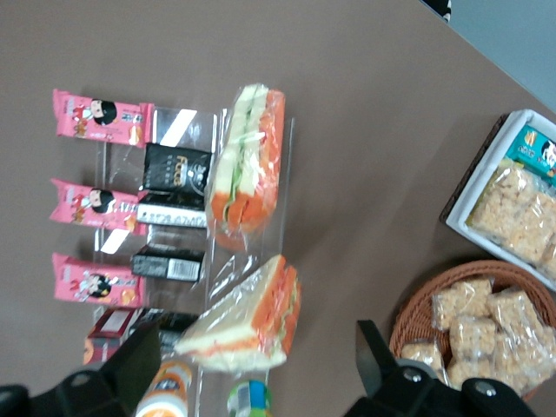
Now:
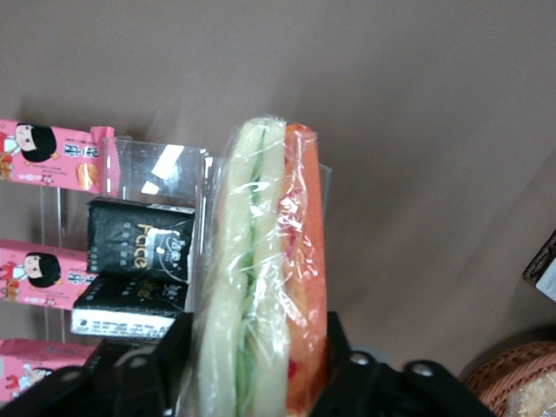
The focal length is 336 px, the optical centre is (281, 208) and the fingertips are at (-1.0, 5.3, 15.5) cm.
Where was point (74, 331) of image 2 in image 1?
[138, 220]
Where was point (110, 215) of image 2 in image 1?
[160, 150]
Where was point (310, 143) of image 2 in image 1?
[280, 98]
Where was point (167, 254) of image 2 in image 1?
[194, 176]
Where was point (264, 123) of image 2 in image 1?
[256, 87]
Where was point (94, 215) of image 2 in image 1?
[149, 150]
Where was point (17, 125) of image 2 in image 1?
[92, 100]
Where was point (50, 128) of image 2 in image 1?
[113, 102]
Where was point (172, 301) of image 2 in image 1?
[198, 205]
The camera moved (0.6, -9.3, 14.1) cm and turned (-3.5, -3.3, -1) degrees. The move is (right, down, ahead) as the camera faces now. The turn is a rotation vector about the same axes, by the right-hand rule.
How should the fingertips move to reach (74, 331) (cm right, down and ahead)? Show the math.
In image 1: (138, 220)
Lens distortion: small
With the camera's turn undone = (138, 220) rotated by (3.5, 3.3, 1) degrees = (160, 197)
Disparity in y = 197 − 331 = -134 px
Pixels from centre = 197 − 208 = -11 px
Depth = (focal length × move down − pixels from centre × move ahead) ÷ disparity = (336 × (-9.3) − (-11) × 14.1) ÷ (-134) = (-3124.8 − (-155.1)) ÷ (-134) = -2969.7 ÷ (-134) = 22.2 cm
Right of the camera ≈ -13.9 cm
Down from the camera ≈ 8.2 cm
Offset = (right, down, depth) − fingertips = (-13.9, 8.2, 22.2) − (-1.0, 5.3, 15.5) = (-12.9, 2.9, 6.7) cm
Between the fingers? no
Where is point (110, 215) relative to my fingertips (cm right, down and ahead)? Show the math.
In image 1: (160, 150)
Lens distortion: small
With the camera's turn undone = (160, 150) rotated by (3.5, 3.3, 1) degrees = (181, 128)
Disparity in y = 128 − 215 = -87 px
Pixels from centre = 128 − 208 = -80 px
Depth = (focal length × move down − pixels from centre × move ahead) ÷ disparity = (336 × (-9.3) − (-80) × 14.1) ÷ (-87) = (-3124.8 − (-1128)) ÷ (-87) = -1996.8 ÷ (-87) = 23.0 cm
Right of the camera = (x − centre x) × depth ÷ focal length = (110 − 281) × 23.0 ÷ 336 = -11.7 cm
Down from the camera = (y − centre y) × depth ÷ focal length = (215 − 208) × 23.0 ÷ 336 = 0.5 cm
Offset = (right, down, depth) − fingertips = (-11.7, 0.5, 23.0) − (-1.0, 5.3, 15.5) = (-10.7, -4.8, 7.5) cm
Between the fingers? no
